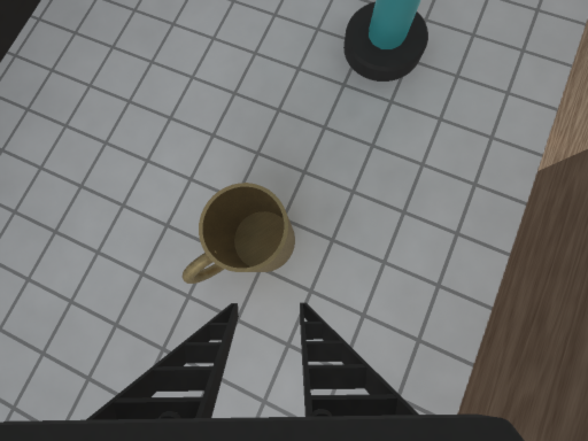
> So which is further, the surface at <184, 433> or the mug @ <241, 233>?
The mug @ <241, 233>.
> Next, the distance between the surface at <124, 377> and the mug @ <241, 233>. Report lengths in mm.
~183 millimetres.
> Is the surface at <80, 43> or the surface at <124, 377> the nearer one?
The surface at <124, 377>.
> closer one? the surface at <549, 378> / the surface at <161, 303>
The surface at <161, 303>.
